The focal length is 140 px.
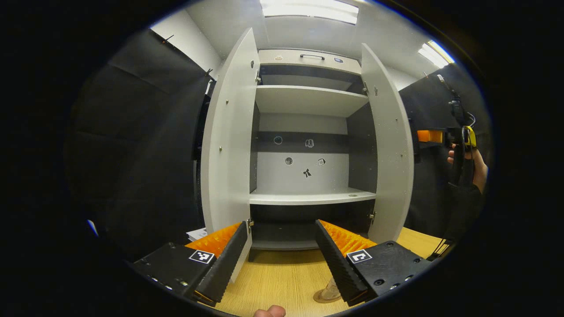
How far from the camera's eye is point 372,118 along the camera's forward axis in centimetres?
46.6

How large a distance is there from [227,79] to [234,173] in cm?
22.4

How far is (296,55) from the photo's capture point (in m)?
0.492

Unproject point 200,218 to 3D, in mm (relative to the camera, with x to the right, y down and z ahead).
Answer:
(-621, 497, 869)

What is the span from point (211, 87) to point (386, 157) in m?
1.403

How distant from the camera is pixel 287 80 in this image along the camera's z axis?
0.630m

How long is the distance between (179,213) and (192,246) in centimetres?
90.0

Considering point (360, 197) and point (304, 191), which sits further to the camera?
point (304, 191)

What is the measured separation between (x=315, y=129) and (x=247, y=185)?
48.2cm

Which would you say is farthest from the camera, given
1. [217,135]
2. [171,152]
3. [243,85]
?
[171,152]

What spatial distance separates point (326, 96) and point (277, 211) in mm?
657

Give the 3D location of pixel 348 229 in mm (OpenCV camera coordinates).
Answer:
(295, 341, 504)

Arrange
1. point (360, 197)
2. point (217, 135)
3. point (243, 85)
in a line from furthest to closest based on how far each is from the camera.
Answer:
1. point (360, 197)
2. point (243, 85)
3. point (217, 135)

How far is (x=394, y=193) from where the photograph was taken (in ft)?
1.078

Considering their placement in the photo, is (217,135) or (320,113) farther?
(320,113)

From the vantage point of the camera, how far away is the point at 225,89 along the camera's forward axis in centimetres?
20.9

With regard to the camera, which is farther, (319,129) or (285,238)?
(319,129)

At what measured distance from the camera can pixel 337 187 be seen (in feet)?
2.308

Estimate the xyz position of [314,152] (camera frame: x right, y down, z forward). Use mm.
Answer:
(169, -50, 703)

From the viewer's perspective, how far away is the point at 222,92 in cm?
19.9

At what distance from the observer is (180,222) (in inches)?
26.47

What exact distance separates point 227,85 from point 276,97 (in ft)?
1.243

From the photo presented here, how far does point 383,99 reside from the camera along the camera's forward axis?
369mm
